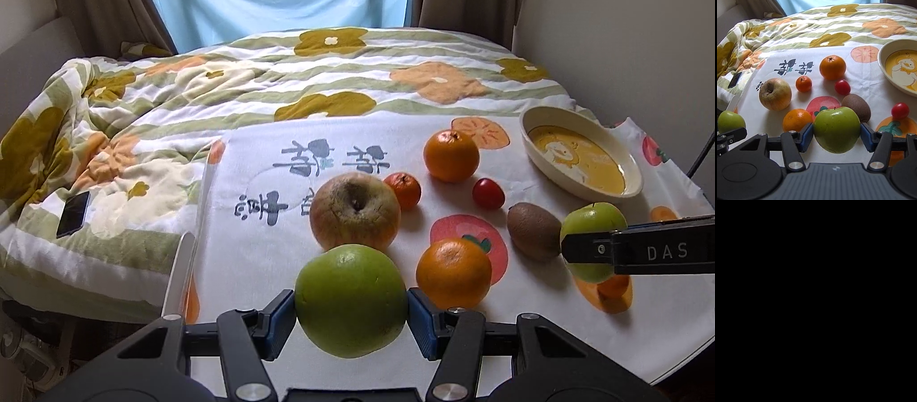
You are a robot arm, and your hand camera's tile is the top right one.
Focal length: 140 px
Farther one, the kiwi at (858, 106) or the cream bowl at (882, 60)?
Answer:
cream bowl
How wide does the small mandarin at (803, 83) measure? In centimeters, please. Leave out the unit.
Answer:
3.9
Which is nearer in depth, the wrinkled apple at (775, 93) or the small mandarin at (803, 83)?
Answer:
wrinkled apple
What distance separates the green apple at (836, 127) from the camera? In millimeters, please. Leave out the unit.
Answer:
121
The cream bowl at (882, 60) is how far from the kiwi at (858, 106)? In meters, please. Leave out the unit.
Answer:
0.143
